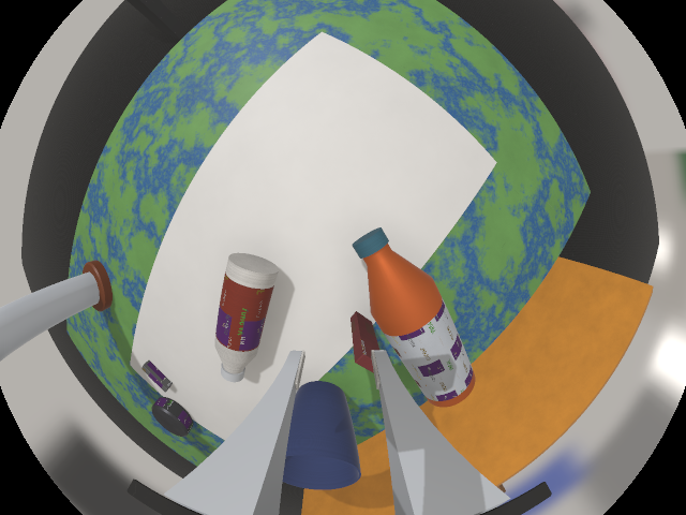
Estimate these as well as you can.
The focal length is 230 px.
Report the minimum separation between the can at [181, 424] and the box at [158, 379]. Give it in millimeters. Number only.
37
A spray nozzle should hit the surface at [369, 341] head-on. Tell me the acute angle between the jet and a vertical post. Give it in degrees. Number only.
90
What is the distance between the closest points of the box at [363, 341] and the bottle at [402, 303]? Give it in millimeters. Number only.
8
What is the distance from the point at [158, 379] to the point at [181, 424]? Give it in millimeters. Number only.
95
